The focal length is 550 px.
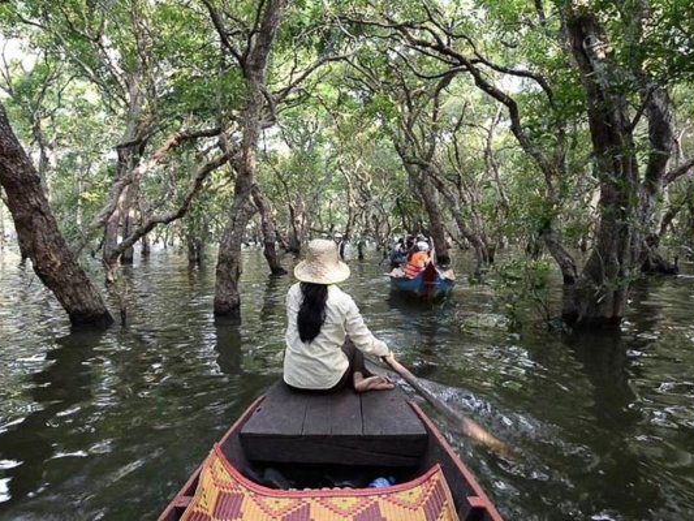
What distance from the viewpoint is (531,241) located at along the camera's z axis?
10.3 meters

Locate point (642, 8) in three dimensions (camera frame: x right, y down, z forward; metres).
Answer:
(3.41, -2.91, 6.40)

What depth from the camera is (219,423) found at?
538 centimetres

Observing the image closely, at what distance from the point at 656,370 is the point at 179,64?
40.1 feet

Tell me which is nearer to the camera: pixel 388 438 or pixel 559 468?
pixel 388 438

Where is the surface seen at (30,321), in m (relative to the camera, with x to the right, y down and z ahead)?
(-6.26, 1.20, 10.66)

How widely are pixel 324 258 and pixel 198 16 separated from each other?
11.1 metres

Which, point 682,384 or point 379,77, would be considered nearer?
point 682,384

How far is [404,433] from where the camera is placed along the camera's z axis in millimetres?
3458

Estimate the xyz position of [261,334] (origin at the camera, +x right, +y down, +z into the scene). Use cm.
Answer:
(-150, 128, 952)

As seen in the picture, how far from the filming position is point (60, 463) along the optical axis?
4.47 metres

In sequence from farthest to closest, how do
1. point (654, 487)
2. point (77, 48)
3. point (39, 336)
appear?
1. point (77, 48)
2. point (39, 336)
3. point (654, 487)

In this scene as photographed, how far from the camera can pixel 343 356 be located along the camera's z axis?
13.9ft

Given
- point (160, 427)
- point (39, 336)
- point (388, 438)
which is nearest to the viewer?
point (388, 438)

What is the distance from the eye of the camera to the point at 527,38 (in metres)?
12.5

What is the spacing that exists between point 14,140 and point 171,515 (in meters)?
6.28

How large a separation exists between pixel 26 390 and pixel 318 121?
2168 centimetres

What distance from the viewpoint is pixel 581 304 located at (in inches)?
347

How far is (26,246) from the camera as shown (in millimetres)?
7595

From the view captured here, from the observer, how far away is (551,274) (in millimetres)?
18744

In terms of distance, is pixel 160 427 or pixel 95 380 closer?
pixel 160 427

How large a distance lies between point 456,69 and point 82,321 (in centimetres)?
820

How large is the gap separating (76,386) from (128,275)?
49.8ft
